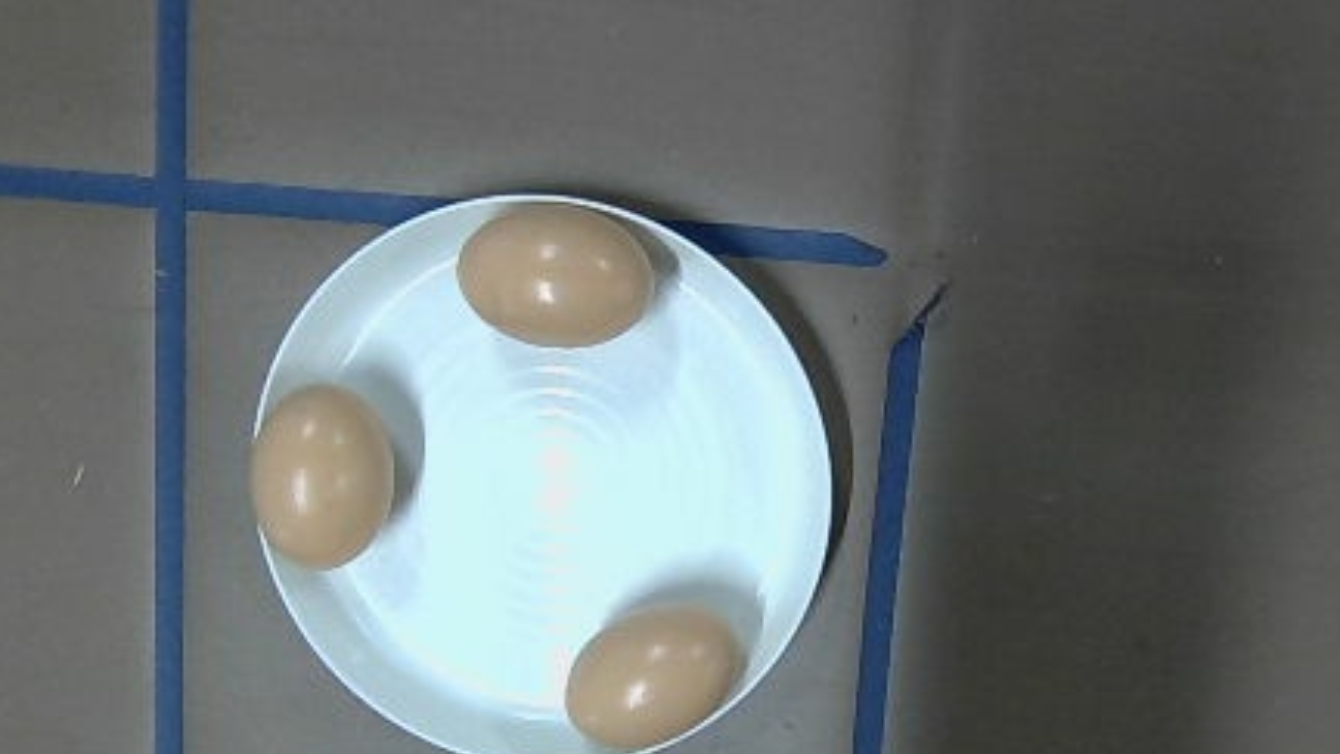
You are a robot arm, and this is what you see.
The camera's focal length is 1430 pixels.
Operator: I need to know whether the brown egg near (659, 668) is too wide for fingers that open to 1.1 inches. Is it?
Robot: yes
Operator: For reaching the white plate near (584, 488), does the brown egg go up or down in the picture?
Robot: up
